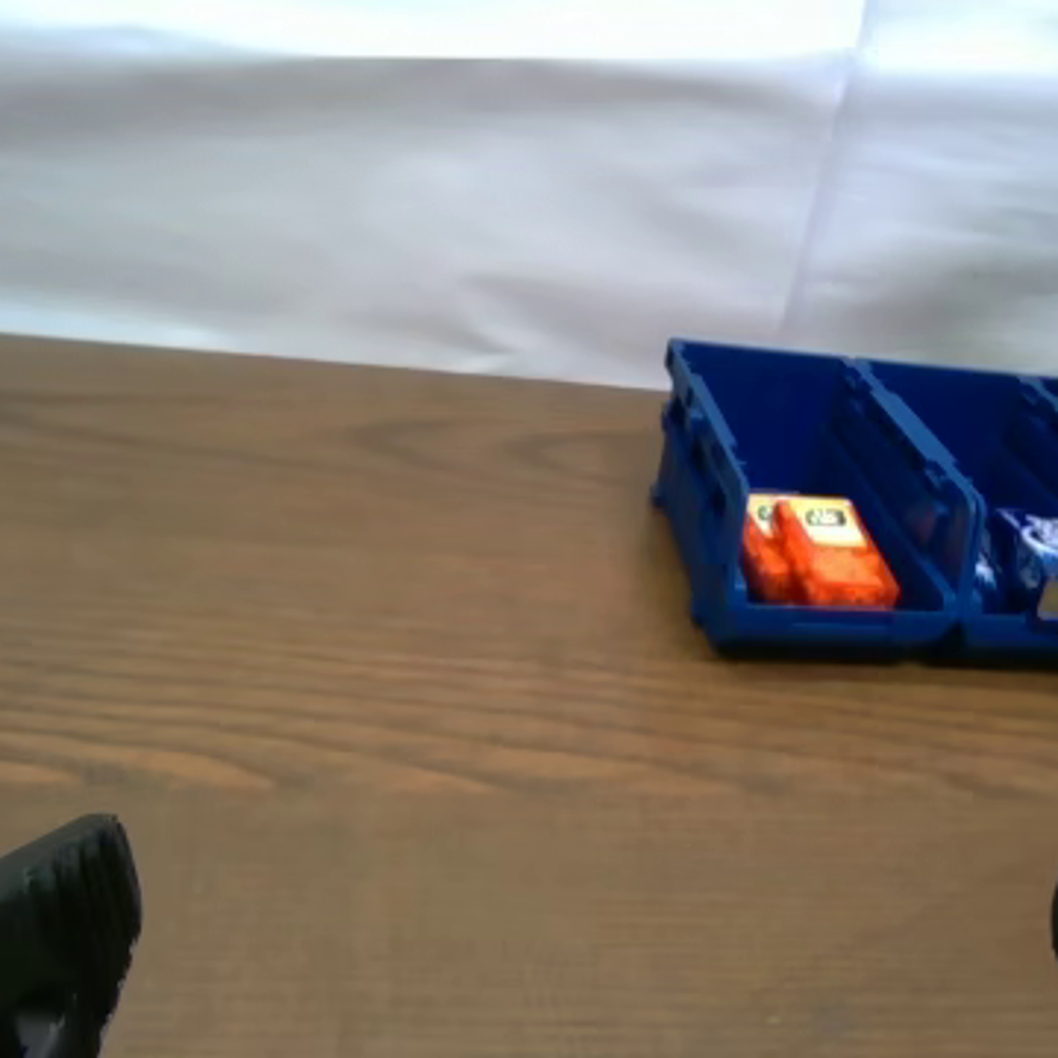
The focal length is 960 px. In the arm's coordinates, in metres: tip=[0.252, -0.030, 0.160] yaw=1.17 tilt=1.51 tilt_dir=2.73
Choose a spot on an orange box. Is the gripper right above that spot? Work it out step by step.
Orange box: pixel (841, 571)
Where the gripper would land: below the picture
Error right in the picture ~ 0.109 m
Error up in the picture ~ 0.267 m
Picture right, in the arm's axes = (cos(yaw), sin(yaw)) = (cos(1.17), sin(1.17)) = (0.390, 0.921)
Picture up, in the arm's axes = (-sin(yaw), cos(yaw)) = (-0.921, 0.390)
Move = error right * picture right + error up * picture up = 0.109 * (0.390, 0.921) + 0.267 * (-0.921, 0.390) = (-0.203, 0.205) m
Goal = tip + move = (0.252, -0.030) + (-0.203, 0.205) = (0.049, 0.175) m
Distance to move = sqrt((-0.203)**2 + 0.205**2) = 0.289 m
Lined up (within 0.02 m)? 0.289 >= 0.02, so no
